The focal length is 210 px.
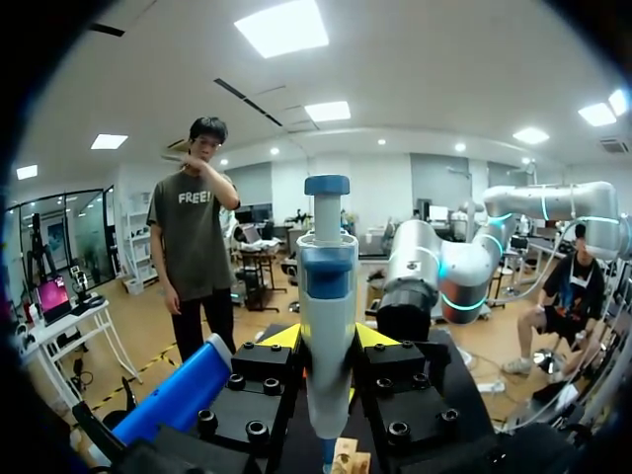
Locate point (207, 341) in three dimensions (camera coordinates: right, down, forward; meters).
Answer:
(-0.179, 0.144, 0.259)

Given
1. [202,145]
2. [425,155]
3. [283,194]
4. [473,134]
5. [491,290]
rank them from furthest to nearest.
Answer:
[283,194], [425,155], [473,134], [491,290], [202,145]

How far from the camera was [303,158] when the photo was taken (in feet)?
17.091

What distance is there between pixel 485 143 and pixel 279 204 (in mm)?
5309

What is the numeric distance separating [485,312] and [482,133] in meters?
3.218

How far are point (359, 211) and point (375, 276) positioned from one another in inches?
110.27

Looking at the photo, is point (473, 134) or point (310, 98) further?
point (473, 134)

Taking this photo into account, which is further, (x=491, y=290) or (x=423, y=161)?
(x=423, y=161)

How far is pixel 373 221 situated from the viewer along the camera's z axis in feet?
16.821

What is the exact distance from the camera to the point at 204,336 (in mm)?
1779

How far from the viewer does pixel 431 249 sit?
351 mm

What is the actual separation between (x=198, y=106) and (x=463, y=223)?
4.829 metres

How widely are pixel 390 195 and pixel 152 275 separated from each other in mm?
5800

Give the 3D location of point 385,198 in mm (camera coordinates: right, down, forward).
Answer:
(1492, -1192, 5003)

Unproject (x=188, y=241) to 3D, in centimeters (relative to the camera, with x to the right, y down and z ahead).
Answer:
(-61.6, -2.4, 79.4)

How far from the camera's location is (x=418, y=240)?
1.199 ft

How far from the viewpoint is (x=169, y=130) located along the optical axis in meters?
2.138

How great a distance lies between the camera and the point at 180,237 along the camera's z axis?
0.768 metres

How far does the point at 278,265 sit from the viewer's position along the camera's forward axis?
14.036 feet

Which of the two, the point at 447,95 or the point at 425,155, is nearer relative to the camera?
the point at 447,95

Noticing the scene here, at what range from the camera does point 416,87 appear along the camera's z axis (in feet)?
5.792

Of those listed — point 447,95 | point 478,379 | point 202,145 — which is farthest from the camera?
point 447,95

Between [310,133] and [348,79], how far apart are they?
1770 mm
